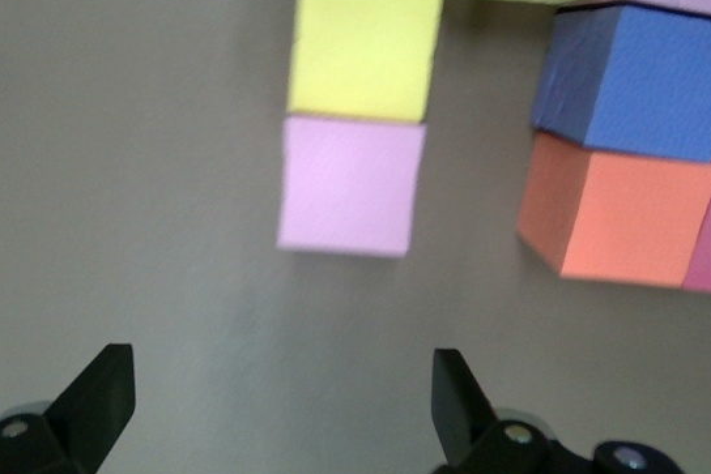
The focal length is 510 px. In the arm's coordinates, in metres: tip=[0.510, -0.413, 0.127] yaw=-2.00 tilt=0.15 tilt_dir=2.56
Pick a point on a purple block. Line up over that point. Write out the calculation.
Purple block: pixel (348, 171)
Spot straight below the gripper: (303, 236)
Gap right in the image ≈ 0.025 m
Gap up in the image ≈ 0.052 m
Image right, in the arm's axes = (cos(yaw), sin(yaw)) = (cos(-2.00), sin(-2.00)) = (-0.416, -0.909)
Image up, in the arm's axes = (-sin(yaw), cos(yaw)) = (0.909, -0.416)
Move = gap right * image right + gap up * image up = 0.025 * (-0.416, -0.909) + 0.052 * (0.909, -0.416) = (0.037, -0.044) m
New position = tip + move = (0.510, -0.413) + (0.037, -0.044) = (0.547, -0.457) m
Length of the move = sqrt(0.037^2 + (-0.044)^2) = 0.057 m
Lined up before the move (within 0.02 m)? 0.057 >= 0.02, so no
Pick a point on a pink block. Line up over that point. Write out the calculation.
Pink block: pixel (709, 276)
Spot straight below the gripper: (303, 236)
Gap right in the image ≈ 0.194 m
Gap up in the image ≈ -0.004 m
Image right, in the arm's axes = (cos(yaw), sin(yaw)) = (cos(-2.00), sin(-2.00)) = (-0.416, -0.909)
Image up, in the arm's axes = (-sin(yaw), cos(yaw)) = (0.909, -0.416)
Move = gap right * image right + gap up * image up = 0.194 * (-0.416, -0.909) + (-0.004) * (0.909, -0.416) = (-0.084, -0.175) m
New position = tip + move = (0.510, -0.413) + (-0.084, -0.175) = (0.426, -0.588) m
Length of the move = sqrt((-0.084)^2 + (-0.175)^2) = 0.194 m
Lined up before the move (within 0.02 m)? 0.194 >= 0.02, so no
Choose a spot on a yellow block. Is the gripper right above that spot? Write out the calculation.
Yellow block: pixel (366, 18)
Spot straight below the gripper: (303, 236)
Gap right in the image ≈ 0.033 m
Gap up in the image ≈ 0.116 m
Image right, in the arm's axes = (cos(yaw), sin(yaw)) = (cos(-2.00), sin(-2.00)) = (-0.416, -0.909)
Image up, in the arm's axes = (-sin(yaw), cos(yaw)) = (0.909, -0.416)
Move = gap right * image right + gap up * image up = 0.033 * (-0.416, -0.909) + 0.116 * (0.909, -0.416) = (0.092, -0.078) m
New position = tip + move = (0.510, -0.413) + (0.092, -0.078) = (0.602, -0.491) m
Length of the move = sqrt(0.092^2 + (-0.078)^2) = 0.121 m
Lined up (within 0.02 m)? 0.121 >= 0.02, so no
